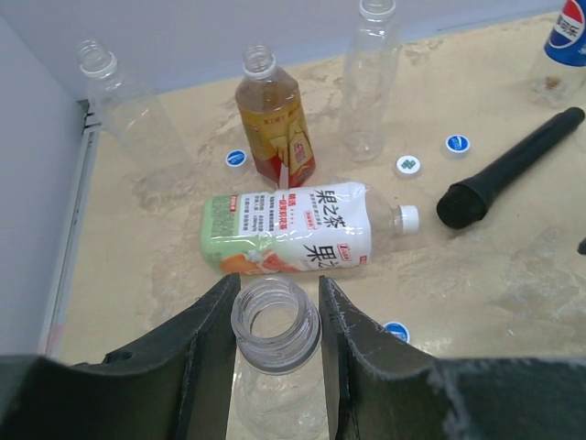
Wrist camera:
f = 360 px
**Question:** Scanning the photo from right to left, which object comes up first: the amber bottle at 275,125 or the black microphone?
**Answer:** the black microphone

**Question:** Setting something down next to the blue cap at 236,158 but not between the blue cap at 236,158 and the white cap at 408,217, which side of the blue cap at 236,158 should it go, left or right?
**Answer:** left

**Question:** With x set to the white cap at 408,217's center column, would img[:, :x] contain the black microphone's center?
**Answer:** no

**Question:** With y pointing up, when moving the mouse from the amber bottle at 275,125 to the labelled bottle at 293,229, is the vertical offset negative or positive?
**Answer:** negative

